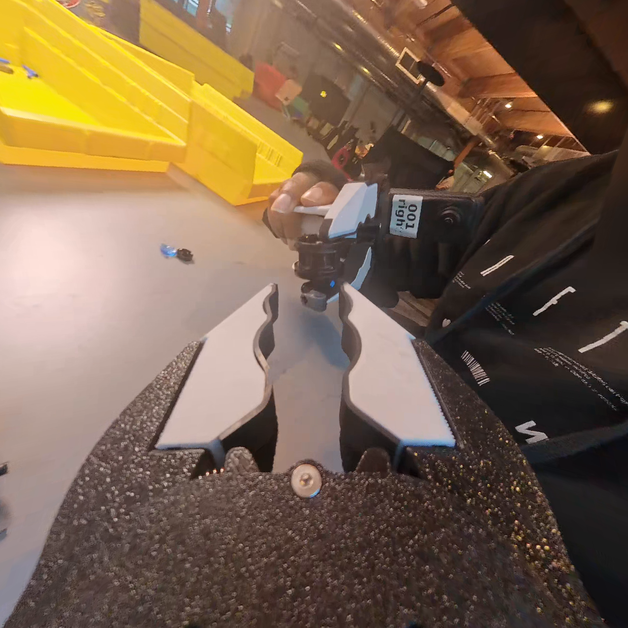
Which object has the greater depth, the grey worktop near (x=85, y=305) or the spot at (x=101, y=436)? grey worktop near (x=85, y=305)
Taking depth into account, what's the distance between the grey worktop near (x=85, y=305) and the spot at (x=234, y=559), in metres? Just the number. 0.212
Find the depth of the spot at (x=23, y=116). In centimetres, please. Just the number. 21.8
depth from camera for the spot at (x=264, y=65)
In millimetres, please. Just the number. 2719
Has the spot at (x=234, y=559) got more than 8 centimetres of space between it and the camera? No
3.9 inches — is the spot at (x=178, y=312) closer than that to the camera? No
